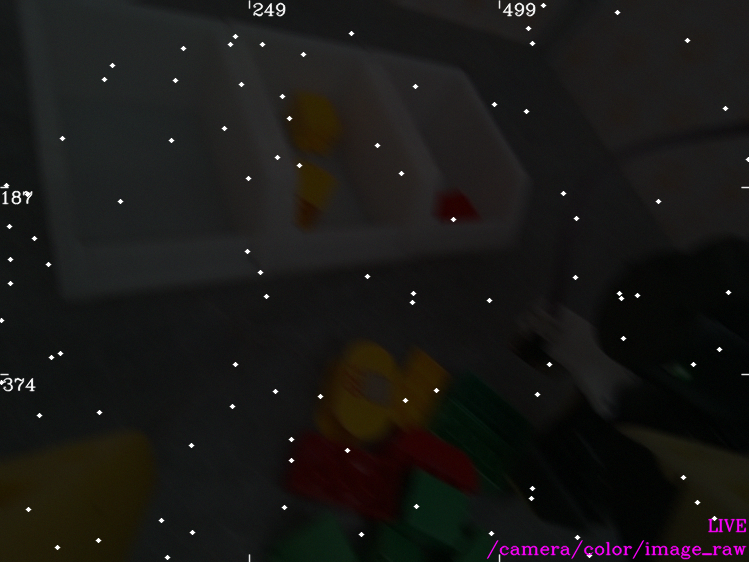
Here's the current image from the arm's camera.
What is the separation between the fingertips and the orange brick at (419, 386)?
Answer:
approximately 0.248 m
